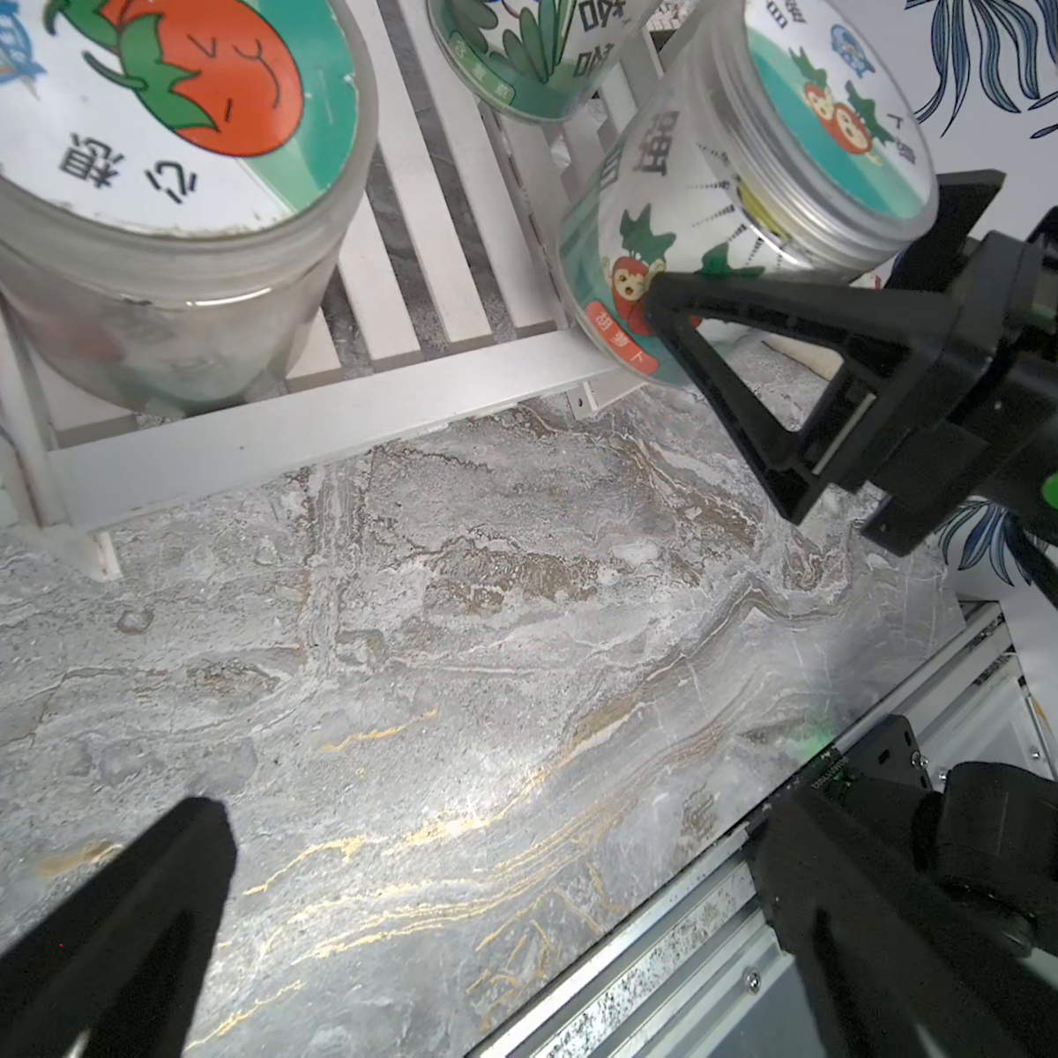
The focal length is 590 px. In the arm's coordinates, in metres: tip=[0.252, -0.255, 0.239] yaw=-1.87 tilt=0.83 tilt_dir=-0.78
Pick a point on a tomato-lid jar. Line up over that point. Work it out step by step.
Tomato-lid jar: pixel (125, 137)
Going straight down, the gripper lands at: (293, 713)
Offset right in the image ~ -0.066 m
Offset up in the image ~ 0.106 m
Image right, in the arm's axes = (cos(yaw), sin(yaw)) = (cos(-1.87), sin(-1.87)) = (-0.295, -0.956)
Image up, in the arm's axes = (-sin(yaw), cos(yaw)) = (0.956, -0.295)
Move = offset right * image right + offset up * image up = -0.066 * (-0.295, -0.956) + 0.106 * (0.956, -0.295) = (0.121, 0.032) m
New position = tip + move = (0.252, -0.255) + (0.121, 0.032) = (0.373, -0.223) m
Distance to move = sqrt(0.121**2 + 0.032**2) = 0.125 m
Lined up before the move (within 0.02 m)? 0.125 >= 0.02, so no
